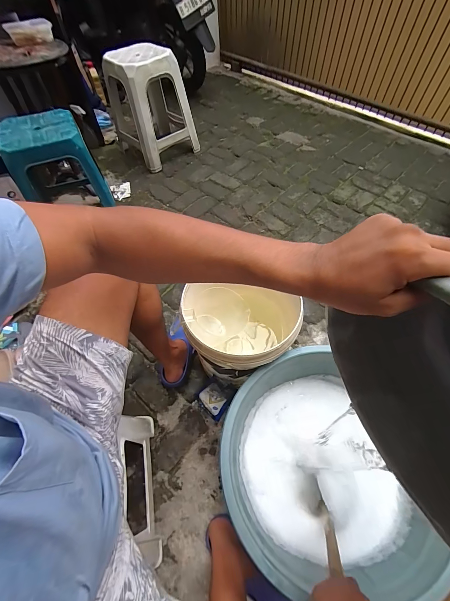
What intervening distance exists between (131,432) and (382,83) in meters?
2.47

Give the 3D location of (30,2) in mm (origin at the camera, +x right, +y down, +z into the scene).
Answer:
(-850, -1299, 1197)

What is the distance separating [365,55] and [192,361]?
2301 mm

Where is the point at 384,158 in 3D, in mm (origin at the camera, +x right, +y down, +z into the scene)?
(976, -868, 1670)

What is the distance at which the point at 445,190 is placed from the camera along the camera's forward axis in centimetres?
146.6

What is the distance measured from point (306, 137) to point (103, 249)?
1.85m

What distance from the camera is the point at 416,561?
519mm

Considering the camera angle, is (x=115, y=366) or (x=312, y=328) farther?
(x=312, y=328)

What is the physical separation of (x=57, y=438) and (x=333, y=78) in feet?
8.75

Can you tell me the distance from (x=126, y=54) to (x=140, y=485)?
1837 mm

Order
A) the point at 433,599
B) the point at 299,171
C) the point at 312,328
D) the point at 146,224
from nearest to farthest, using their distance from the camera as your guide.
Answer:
1. the point at 146,224
2. the point at 433,599
3. the point at 312,328
4. the point at 299,171

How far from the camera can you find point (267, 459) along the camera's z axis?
709 mm

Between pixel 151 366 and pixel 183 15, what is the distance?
2.08 metres

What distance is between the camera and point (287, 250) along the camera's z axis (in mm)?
272

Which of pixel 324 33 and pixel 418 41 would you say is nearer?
pixel 418 41

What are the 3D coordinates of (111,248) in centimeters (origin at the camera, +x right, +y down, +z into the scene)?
(-12.3, -5.6, 29.5)

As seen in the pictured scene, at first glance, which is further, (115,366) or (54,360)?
(115,366)

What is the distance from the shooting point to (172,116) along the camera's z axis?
1647 mm

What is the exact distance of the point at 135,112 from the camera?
1372 mm

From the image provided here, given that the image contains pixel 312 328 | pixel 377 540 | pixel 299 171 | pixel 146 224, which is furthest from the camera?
pixel 299 171

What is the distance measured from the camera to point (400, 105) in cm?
185.2

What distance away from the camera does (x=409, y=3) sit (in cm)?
155.9

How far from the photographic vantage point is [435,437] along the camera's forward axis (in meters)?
0.40
